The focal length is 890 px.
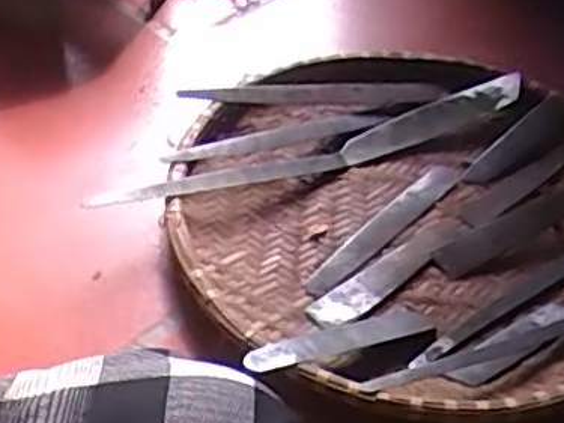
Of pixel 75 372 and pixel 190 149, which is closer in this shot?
pixel 75 372

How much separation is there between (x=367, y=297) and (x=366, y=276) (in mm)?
16

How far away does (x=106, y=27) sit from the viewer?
74.3 centimetres

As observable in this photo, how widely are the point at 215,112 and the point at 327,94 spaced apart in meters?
0.09

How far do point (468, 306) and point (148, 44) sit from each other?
335 millimetres

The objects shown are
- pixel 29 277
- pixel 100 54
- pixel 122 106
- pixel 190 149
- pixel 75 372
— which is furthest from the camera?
pixel 100 54

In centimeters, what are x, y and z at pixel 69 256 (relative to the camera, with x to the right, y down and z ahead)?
(-13.0, 2.8, 55.1)

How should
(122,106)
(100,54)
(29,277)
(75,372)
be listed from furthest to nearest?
1. (100,54)
2. (122,106)
3. (29,277)
4. (75,372)

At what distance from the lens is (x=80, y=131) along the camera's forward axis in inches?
25.56

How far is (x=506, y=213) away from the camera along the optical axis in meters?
0.60

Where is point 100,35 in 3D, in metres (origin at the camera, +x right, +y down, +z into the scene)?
(-0.152, -0.147, 0.745)

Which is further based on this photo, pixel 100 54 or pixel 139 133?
pixel 100 54

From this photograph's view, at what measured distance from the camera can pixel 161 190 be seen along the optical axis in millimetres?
556

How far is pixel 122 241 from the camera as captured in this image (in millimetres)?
557

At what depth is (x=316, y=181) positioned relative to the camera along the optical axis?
2.020ft

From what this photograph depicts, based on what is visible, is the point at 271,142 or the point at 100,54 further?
the point at 100,54

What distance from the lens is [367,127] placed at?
2.137 ft

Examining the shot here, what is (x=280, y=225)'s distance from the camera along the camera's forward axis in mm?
589

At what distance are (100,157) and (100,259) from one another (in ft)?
0.32

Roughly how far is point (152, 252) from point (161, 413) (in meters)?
0.25

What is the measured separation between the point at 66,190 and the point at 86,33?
21.9cm

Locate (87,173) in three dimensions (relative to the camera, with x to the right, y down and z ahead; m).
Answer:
(-0.131, -0.025, 0.606)

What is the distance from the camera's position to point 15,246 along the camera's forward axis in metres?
0.56
